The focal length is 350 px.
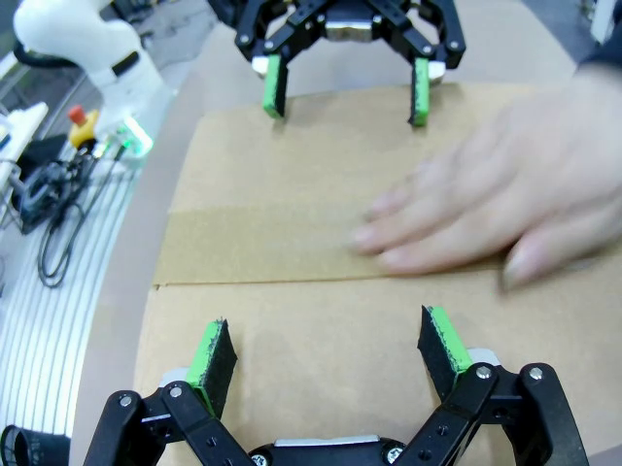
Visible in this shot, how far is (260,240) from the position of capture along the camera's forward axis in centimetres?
18.3

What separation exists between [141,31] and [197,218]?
136.04 inches

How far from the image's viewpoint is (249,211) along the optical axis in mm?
194

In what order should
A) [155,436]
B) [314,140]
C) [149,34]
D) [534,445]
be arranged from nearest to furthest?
[534,445], [155,436], [314,140], [149,34]

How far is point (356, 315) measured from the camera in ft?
0.493

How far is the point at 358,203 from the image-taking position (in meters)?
0.185

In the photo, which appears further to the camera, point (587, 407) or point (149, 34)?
point (149, 34)

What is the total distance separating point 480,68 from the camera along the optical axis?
0.387 meters

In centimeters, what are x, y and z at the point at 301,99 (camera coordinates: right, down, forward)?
(-0.7, -10.1, 24.1)

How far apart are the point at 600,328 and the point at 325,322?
0.430ft

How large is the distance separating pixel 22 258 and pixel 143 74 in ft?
1.509

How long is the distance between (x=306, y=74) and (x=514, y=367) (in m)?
0.421

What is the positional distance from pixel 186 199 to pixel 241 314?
8.7 centimetres

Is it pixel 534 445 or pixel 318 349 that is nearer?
pixel 534 445

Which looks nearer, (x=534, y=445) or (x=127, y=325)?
(x=534, y=445)

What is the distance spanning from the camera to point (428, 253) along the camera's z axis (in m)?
0.153

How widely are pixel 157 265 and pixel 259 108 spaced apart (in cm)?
13.5

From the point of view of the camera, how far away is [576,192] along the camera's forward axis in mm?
117

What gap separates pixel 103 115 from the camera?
22.26 inches

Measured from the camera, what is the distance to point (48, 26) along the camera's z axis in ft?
1.070

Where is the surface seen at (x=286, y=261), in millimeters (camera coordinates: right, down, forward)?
(-12, 11, 174)

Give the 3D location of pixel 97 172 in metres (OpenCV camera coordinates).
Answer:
(-0.427, -0.136, 0.609)

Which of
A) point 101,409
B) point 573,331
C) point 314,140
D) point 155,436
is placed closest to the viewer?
point 155,436
